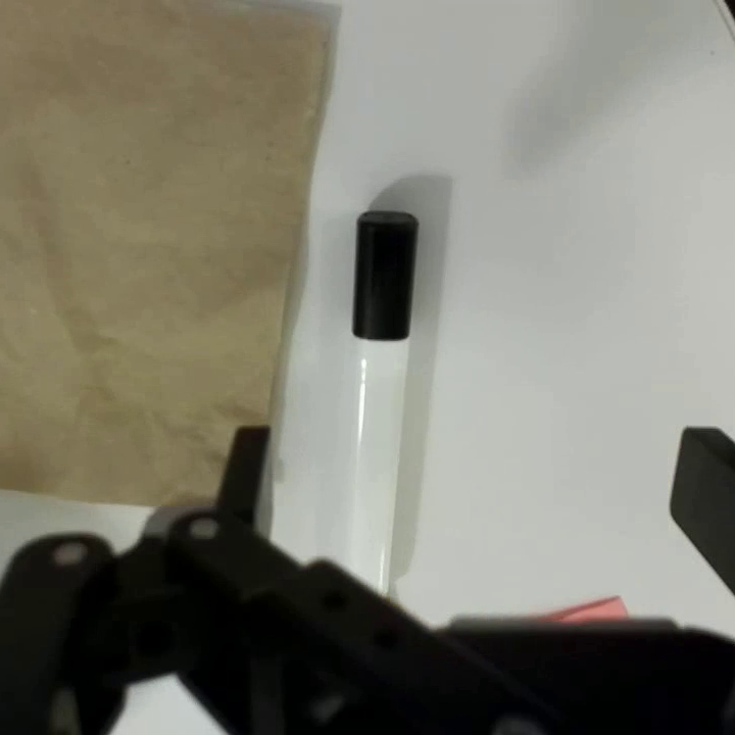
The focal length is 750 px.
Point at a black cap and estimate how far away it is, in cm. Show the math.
Position in the image: (384, 275)
Edge pixels: (381, 340), (388, 211)
Apparent size = sqrt((388 - 381)^2 + (340 - 211)^2) = 129 px
Real size ≈ 3.7 cm
Depth = focal length * real size / apparent size = 750 * 3.7 / 129 = 21.5 cm
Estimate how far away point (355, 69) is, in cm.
20.5
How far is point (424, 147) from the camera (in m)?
0.214
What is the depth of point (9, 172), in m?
0.215
